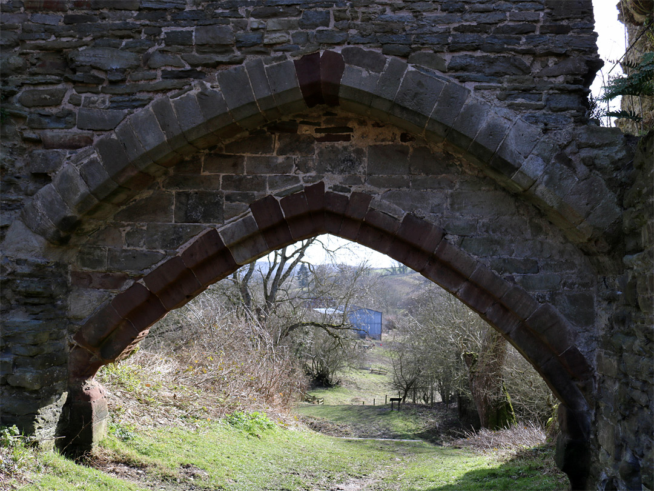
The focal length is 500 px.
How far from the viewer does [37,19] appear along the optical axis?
3984 millimetres

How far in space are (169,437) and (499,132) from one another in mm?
4566

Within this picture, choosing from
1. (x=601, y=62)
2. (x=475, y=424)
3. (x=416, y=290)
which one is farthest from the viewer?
(x=416, y=290)

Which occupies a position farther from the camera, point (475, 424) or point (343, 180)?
point (475, 424)

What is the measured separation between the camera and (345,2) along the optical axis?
375cm

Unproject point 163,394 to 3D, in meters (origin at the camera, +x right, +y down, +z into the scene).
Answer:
(-2.04, 1.87, 6.27)

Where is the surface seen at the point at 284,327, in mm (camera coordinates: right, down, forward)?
(-1089, 2123, 12945)

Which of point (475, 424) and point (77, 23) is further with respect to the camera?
point (475, 424)

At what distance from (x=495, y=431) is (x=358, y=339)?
23.2 feet

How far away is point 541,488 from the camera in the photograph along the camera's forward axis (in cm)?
440

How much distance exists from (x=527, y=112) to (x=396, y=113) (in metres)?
0.93

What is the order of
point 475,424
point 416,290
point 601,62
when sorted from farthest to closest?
point 416,290, point 475,424, point 601,62

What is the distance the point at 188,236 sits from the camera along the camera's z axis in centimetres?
409

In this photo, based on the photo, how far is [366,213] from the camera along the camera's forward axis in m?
3.93

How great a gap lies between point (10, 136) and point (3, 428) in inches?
89.0

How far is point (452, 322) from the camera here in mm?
11703

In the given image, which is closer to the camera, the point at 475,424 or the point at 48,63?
the point at 48,63

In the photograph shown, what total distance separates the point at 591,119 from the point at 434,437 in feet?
28.8

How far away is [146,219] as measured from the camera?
4.14 metres

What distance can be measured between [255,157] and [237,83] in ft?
1.99

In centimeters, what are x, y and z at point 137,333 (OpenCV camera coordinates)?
(-157, 72, 414)

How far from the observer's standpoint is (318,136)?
160 inches

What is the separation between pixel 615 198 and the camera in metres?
3.40
